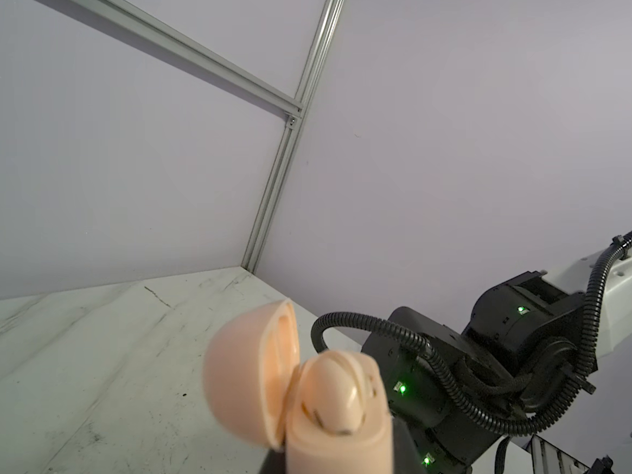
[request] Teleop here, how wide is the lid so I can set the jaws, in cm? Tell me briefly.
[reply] Somewhere near 1.9 cm.
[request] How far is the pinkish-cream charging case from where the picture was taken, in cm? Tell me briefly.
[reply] It's 7.3 cm away.
